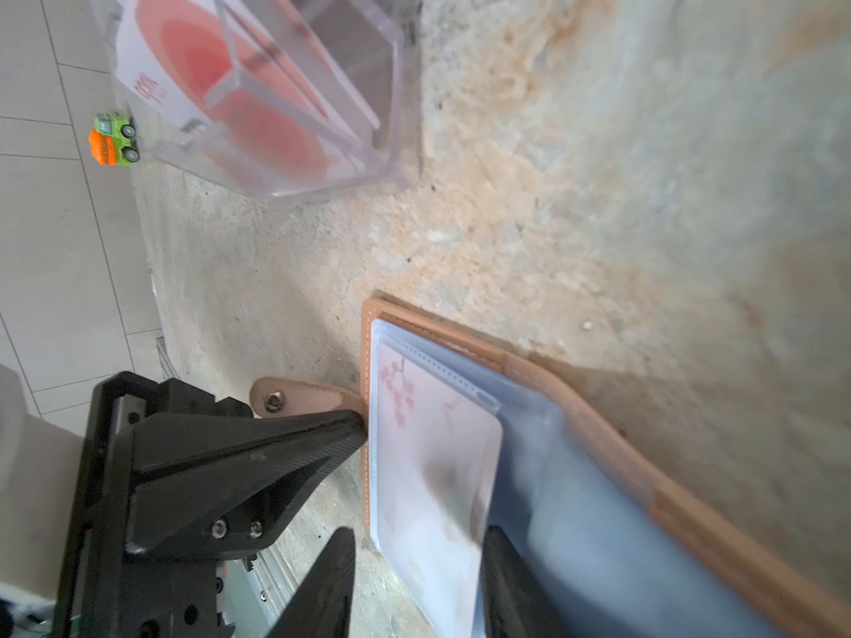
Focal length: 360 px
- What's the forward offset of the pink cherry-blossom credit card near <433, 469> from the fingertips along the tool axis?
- 2.7 cm
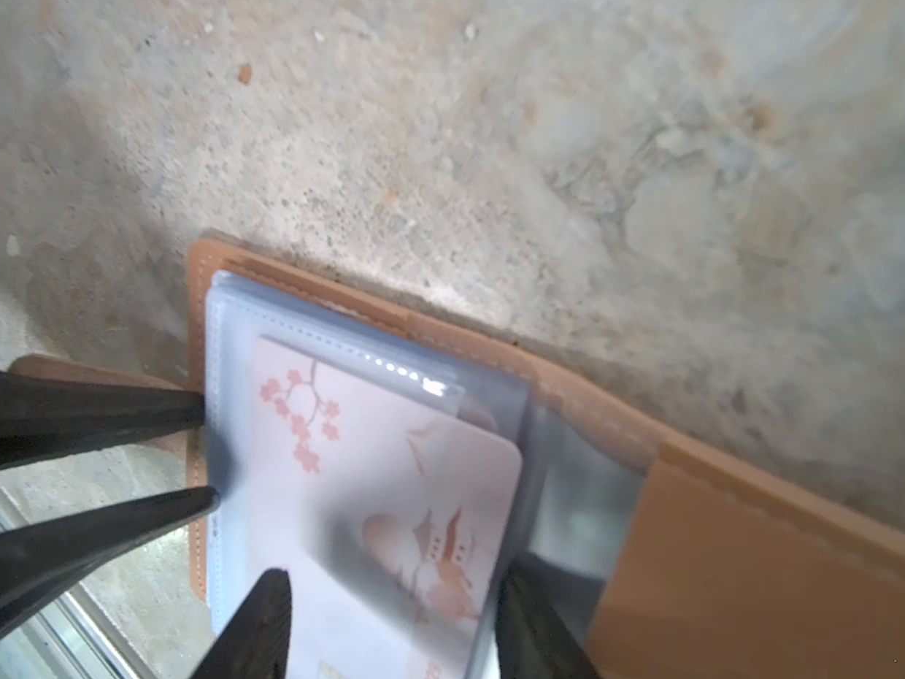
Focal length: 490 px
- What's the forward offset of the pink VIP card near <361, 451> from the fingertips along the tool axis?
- 1.6 cm
